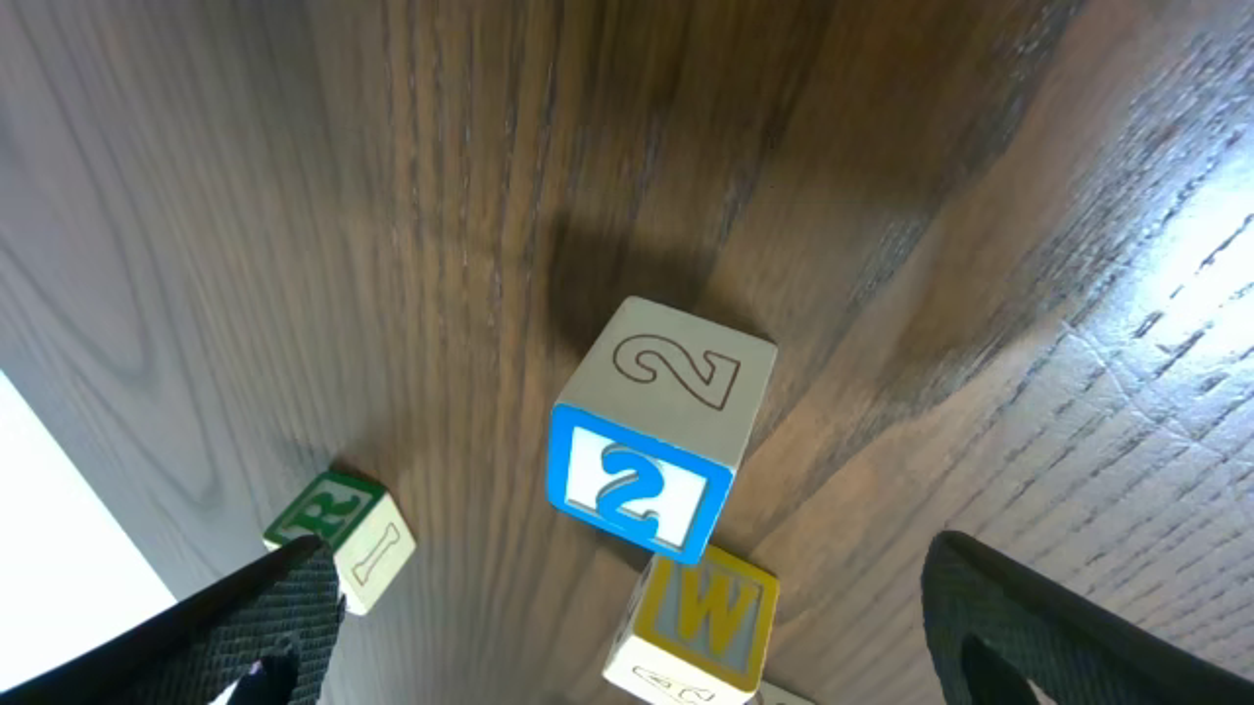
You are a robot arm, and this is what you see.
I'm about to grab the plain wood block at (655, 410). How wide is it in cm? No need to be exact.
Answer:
3 cm
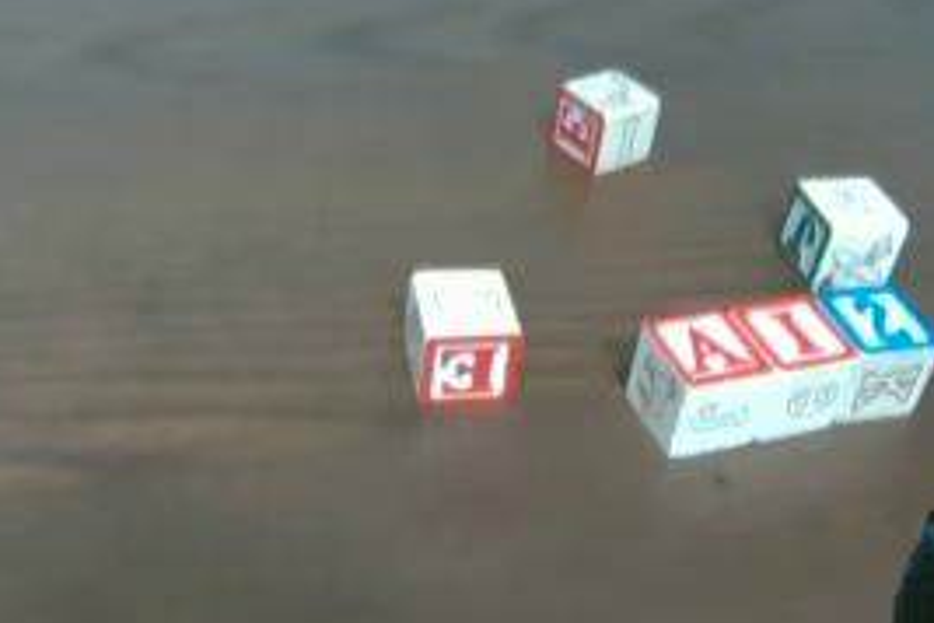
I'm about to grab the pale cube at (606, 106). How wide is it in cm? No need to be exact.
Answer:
4 cm
